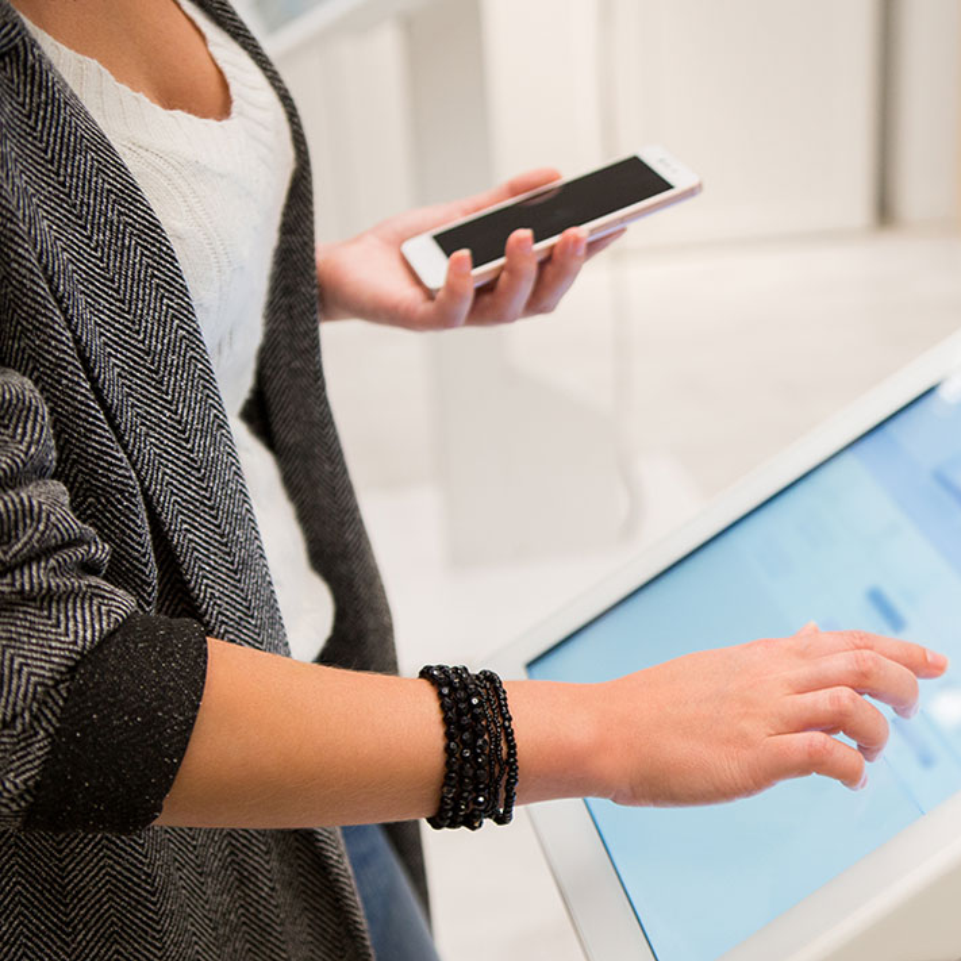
The stacked bracelet seen at (x=475, y=749) has a depth from the camera of 72.7 cm.
The extra depth of the spot at (x=457, y=273) over the spot at (x=179, y=721) is 28.1 cm.
The range from the camera to the white smartphone is 100.8 cm.
Going straight from the stacked bracelet seen at (x=475, y=749) to the white smartphone seen at (x=554, y=214) covers 36.3 cm.
The spot at (x=527, y=741) appears at a camera distance of 73.6 cm.
